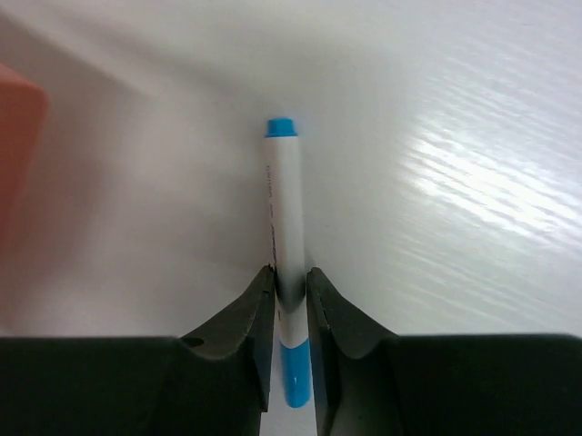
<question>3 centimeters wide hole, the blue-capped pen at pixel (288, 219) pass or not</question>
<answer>Yes.</answer>
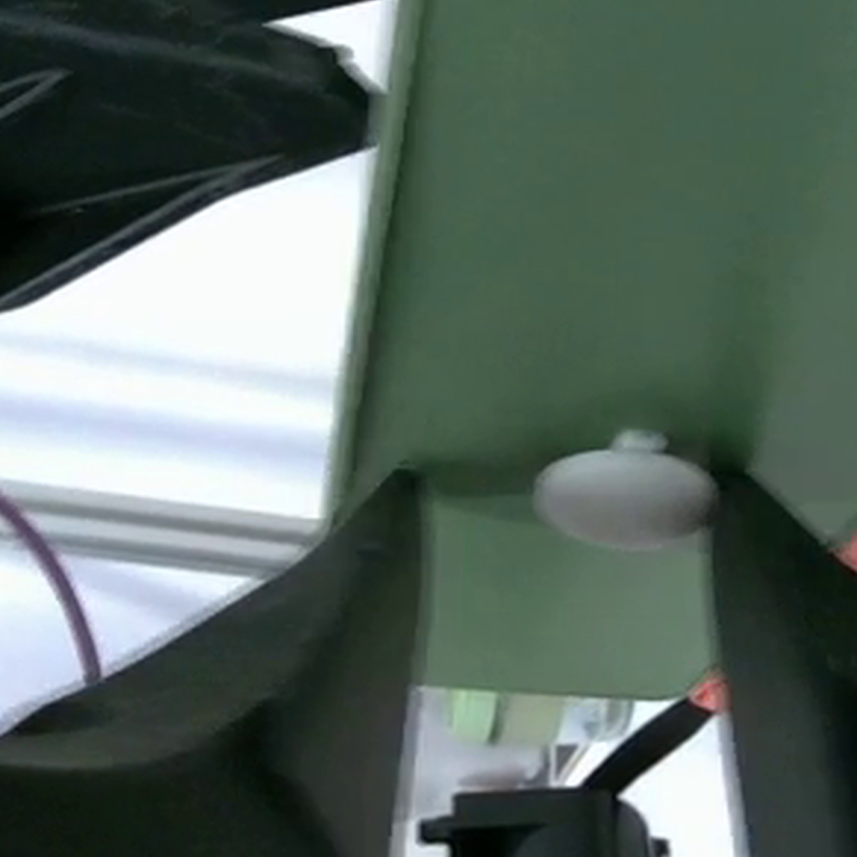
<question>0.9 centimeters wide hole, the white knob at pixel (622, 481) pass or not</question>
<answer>No.</answer>
